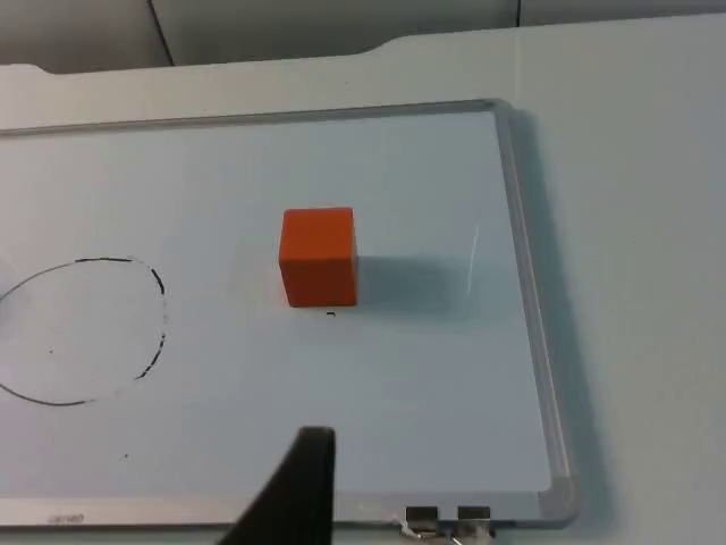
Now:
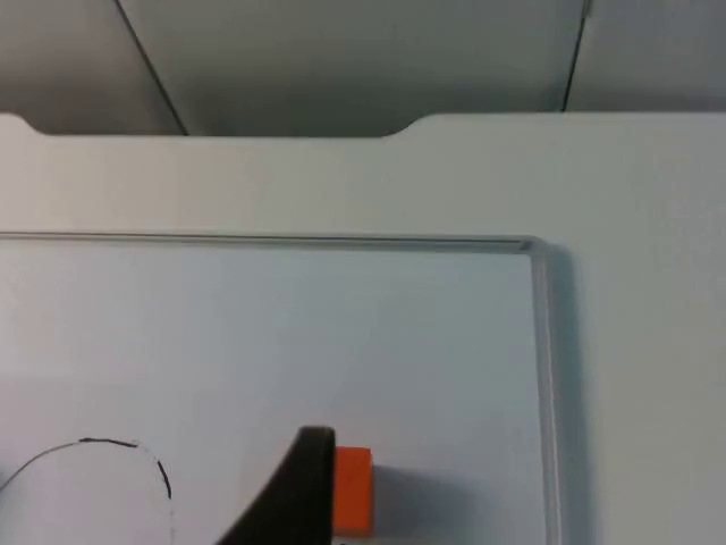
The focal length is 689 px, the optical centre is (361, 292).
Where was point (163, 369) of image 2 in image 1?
[159, 208]
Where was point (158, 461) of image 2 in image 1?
[152, 269]
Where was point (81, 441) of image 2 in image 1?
[77, 261]
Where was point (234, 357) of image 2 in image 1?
[225, 195]
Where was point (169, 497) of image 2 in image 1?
[162, 294]
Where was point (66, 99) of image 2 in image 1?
[76, 57]
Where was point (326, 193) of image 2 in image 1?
[309, 91]
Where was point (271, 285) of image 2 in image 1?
[260, 148]
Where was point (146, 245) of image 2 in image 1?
[145, 131]
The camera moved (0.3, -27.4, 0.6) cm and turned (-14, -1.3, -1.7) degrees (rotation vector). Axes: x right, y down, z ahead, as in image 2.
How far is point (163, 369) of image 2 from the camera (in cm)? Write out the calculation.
Same point in image 1: (159, 208)
Lens distortion: small
Without the rotation = (159, 208) rotated by (14, 1.3, 1.7) degrees = (169, 23)
Shift in y = 23 - 369 = -346 px
Pixels from centre = 23 - 292 = -269 px
Depth = (focal length · move down - pixels from centre · move ahead) / shift = (689 · (-27.4) - (-269) · 0.6) / (-346) = (-18878.6 - (-161.4)) / (-346) = -18717.2 / (-346) = 54.1 cm
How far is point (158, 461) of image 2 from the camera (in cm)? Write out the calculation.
Same point in image 1: (152, 269)
Lens distortion: small
Without the rotation = (152, 269) rotated by (14, 1.3, 1.7) degrees = (164, 90)
Shift in y = 90 - 461 = -371 px
Pixels from centre = 90 - 292 = -202 px
Depth = (focal length · move down - pixels from centre · move ahead) / shift = (689 · (-27.4) - (-202) · 0.6) / (-371) = (-18878.6 - (-121.2)) / (-371) = -18757.4 / (-371) = 50.6 cm
